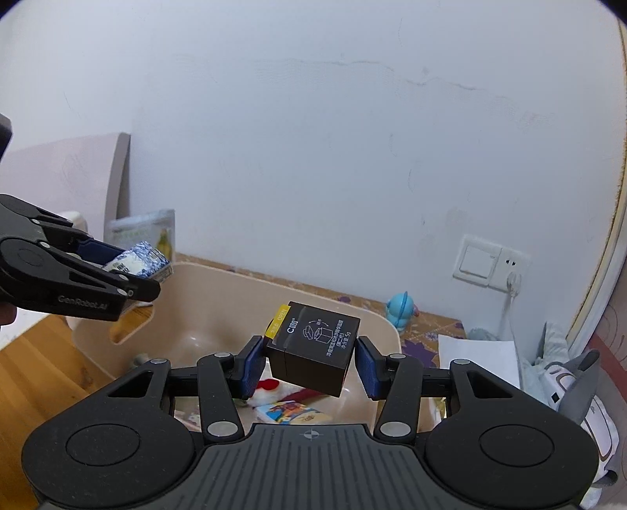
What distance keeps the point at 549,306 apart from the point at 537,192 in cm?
27.3

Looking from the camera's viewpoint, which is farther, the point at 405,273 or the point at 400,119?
the point at 405,273

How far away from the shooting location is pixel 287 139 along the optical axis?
0.511 metres

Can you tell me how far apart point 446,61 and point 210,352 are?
24.79 inches

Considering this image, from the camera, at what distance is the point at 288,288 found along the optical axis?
0.339m

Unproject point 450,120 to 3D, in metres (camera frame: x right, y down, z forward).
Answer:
(0.253, -0.281, 0.432)

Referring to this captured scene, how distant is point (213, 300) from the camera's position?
0.371 meters

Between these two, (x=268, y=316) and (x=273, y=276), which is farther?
(x=273, y=276)

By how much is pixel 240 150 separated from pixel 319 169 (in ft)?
0.544

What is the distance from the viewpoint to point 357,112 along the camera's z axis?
0.464 m

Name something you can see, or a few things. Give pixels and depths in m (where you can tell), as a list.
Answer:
- wooden table (35, 377)
- carton (139, 265): 0.207 m
- beige bin (204, 290): 0.368 m
- wall socket (490, 263): 0.512 m

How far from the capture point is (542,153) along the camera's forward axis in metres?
0.402

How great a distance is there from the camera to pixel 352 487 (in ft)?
0.135

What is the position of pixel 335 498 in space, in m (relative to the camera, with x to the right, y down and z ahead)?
(0.004, 0.038, 0.039)

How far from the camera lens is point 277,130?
0.507 m

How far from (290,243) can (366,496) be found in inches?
22.27

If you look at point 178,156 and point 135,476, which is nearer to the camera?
point 135,476

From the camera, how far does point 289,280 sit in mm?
621
